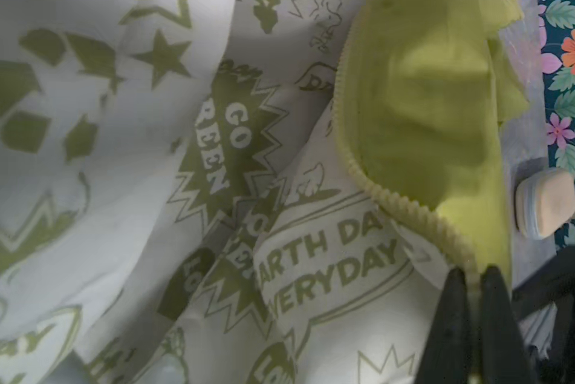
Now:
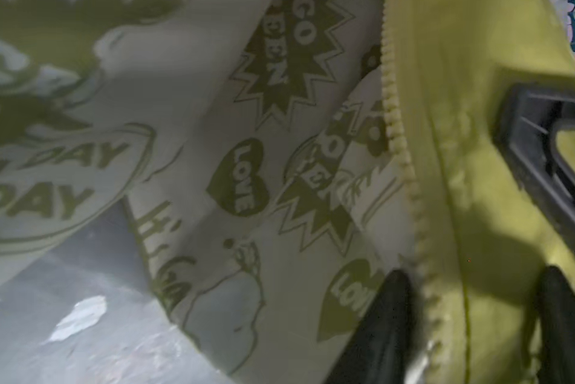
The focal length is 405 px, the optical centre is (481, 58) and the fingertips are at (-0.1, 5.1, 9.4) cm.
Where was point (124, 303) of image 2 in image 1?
out of view
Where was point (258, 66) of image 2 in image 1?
[198, 180]
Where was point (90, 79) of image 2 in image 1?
out of view
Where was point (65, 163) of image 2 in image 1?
out of view
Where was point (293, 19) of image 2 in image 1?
[227, 127]
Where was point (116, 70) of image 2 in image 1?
[19, 292]
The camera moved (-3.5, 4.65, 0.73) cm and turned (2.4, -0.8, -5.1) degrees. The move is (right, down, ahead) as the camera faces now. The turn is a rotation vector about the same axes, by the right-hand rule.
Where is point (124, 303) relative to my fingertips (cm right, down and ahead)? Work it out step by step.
Same point in image 1: out of view, so can't triangulate
Depth ≈ 13.5 cm
Right of the camera ≈ -11.9 cm
Down from the camera ≈ 7.7 cm
Offset = (right, down, depth) - fingertips = (-11.9, 7.7, 13.5) - (-0.1, 5.1, 9.4) = (-11.8, 2.6, 4.1) cm
Would the fingertips close on that exact spot? no
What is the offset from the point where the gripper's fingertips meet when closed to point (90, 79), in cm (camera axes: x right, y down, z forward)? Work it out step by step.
Same point in image 1: out of view, so can't triangulate
Depth ≈ 8.8 cm
Right of the camera = (x - centre x) × depth / focal length = (90 - 481) × 8.8 / 405 = -8.5 cm
Down from the camera = (y - centre y) × depth / focal length = (79 - 58) × 8.8 / 405 = 0.5 cm
Offset = (right, down, depth) - fingertips = (-8.5, 0.5, 8.8) - (-0.1, 5.1, 9.4) = (-8.4, -4.6, -0.6) cm
Would the fingertips close on that exact spot? no
